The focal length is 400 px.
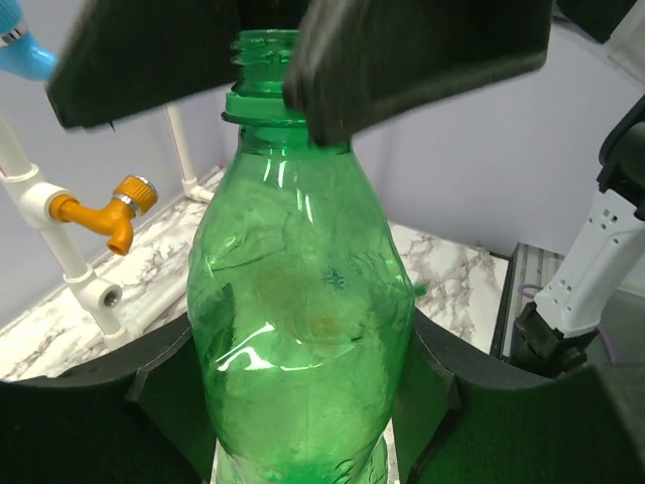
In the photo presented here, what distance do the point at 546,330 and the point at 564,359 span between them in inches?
1.80

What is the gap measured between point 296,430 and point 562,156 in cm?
76.7

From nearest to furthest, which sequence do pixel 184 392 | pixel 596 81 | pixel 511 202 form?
pixel 184 392
pixel 596 81
pixel 511 202

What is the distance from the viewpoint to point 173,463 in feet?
0.284

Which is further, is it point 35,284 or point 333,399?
point 35,284

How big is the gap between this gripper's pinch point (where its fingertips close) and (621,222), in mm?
385

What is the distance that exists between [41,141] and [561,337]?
2.596ft

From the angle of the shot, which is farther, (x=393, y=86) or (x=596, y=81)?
(x=596, y=81)

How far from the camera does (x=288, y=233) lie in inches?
3.19

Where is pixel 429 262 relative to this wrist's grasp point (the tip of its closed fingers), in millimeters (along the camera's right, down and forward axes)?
(214, 12, 640)

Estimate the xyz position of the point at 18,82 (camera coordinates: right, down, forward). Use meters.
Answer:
(-0.433, -0.232, 0.551)

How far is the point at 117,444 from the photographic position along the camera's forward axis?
0.208ft

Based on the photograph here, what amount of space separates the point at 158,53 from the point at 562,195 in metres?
0.788

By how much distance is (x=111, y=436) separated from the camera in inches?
2.42

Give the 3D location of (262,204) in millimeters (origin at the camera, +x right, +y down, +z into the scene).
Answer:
(-13, -9, 81)

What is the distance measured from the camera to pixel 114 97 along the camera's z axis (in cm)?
11.5

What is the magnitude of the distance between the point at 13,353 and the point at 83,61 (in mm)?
678

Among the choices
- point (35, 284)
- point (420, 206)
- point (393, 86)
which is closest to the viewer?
point (393, 86)

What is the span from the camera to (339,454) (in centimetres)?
9.5

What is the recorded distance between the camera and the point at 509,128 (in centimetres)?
70.4

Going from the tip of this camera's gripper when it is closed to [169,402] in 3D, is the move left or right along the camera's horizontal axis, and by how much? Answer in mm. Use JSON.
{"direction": "left", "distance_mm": 27}

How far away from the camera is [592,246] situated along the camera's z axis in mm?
422

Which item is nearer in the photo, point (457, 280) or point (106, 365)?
point (106, 365)

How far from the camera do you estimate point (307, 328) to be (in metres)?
0.083

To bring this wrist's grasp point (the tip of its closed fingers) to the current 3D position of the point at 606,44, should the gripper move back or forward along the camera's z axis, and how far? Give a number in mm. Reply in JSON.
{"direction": "forward", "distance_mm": 76}

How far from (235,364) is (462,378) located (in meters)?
0.047

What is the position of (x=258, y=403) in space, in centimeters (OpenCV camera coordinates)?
(-1.5, 3.5, 8.7)
